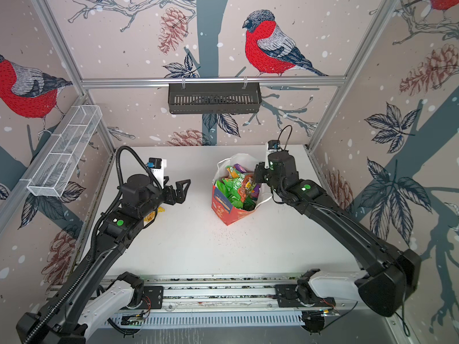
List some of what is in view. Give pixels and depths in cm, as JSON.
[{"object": "aluminium mounting rail", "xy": [245, 294], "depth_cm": 75.8}]
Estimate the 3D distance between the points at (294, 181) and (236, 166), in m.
0.30
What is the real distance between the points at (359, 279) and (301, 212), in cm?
18.5
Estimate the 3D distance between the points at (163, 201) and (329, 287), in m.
0.52
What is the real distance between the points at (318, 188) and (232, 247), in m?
0.46
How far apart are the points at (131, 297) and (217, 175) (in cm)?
47.7
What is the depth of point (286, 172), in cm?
55.7
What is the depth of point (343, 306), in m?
0.73
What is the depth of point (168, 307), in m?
0.73
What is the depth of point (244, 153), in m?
0.78
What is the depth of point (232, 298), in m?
0.76
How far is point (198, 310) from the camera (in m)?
0.72
